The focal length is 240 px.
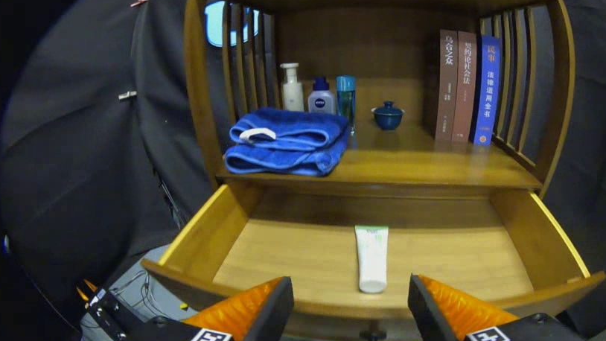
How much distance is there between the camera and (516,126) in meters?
0.332

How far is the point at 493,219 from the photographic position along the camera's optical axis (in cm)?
33.7

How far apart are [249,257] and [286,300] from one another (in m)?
0.263

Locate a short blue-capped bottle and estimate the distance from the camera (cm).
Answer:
(320, 96), 52.4 cm

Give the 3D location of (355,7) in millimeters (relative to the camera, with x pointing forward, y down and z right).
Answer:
(477, -481, 102)

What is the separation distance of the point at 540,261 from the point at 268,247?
427mm

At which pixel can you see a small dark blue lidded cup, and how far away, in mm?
[386, 115], 483 mm

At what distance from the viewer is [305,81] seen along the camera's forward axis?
62.0 centimetres

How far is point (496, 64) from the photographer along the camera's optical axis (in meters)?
0.306

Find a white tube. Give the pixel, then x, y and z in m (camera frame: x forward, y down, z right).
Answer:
(371, 258), at (0.314, 0.144, 0.093)

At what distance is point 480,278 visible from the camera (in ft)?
0.795

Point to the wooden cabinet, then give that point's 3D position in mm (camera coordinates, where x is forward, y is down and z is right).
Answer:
(194, 71), at (309, -168, -169)

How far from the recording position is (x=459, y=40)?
12.51 inches

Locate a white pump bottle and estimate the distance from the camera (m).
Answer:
[291, 88], 0.511 m

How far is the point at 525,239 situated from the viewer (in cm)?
24.0

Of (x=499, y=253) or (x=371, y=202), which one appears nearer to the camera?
(x=499, y=253)

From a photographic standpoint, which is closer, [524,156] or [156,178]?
[524,156]

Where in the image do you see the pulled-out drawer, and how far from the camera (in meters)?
[316, 258], 0.348 meters

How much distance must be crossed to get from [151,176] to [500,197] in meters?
1.514

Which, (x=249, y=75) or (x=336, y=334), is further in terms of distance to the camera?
(x=249, y=75)

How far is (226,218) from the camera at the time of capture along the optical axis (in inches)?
15.10

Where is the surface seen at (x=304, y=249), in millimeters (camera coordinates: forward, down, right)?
(369, 143, -1)

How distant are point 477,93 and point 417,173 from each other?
247 millimetres
